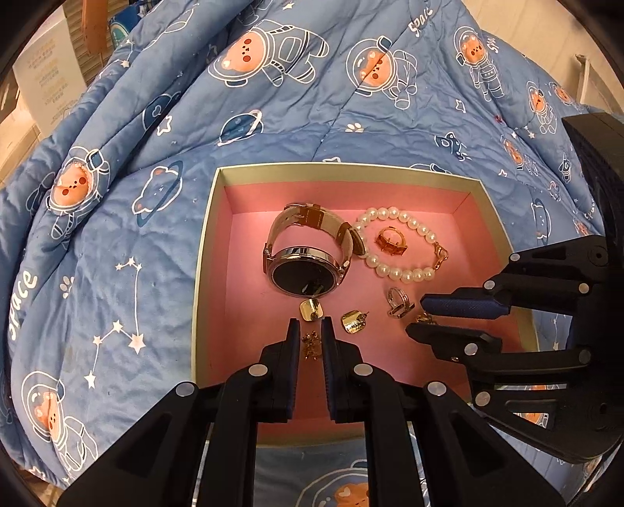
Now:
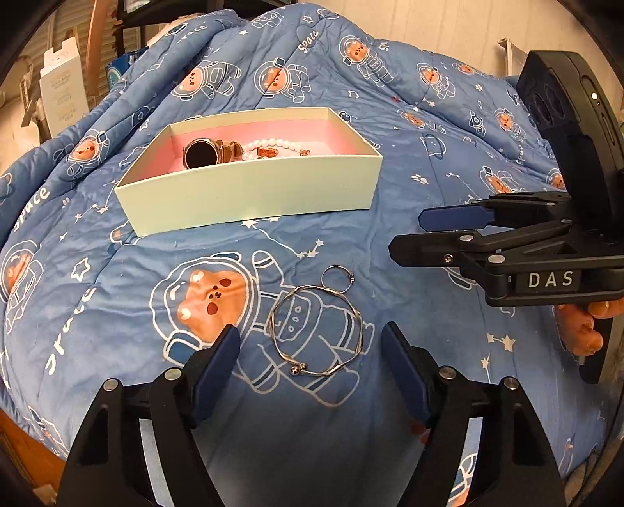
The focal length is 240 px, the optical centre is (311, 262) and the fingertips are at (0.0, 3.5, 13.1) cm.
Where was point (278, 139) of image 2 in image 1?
[402, 211]
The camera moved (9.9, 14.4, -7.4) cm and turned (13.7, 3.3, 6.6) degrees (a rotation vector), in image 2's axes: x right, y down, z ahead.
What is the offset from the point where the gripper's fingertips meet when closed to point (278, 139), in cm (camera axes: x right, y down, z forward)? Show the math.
Same point in image 1: (402, 211)
Lens distortion: too large to triangulate
Estimated depth ≈ 26.0 cm
Right of the camera ≈ -4.0 cm
Down from the camera ≈ -14.9 cm
Offset = (right, down, depth) - fingertips = (-4.0, -14.9, 26.0) - (0.0, 3.5, 13.1) = (-4.0, -18.4, 12.9) cm
Between the fingers? no
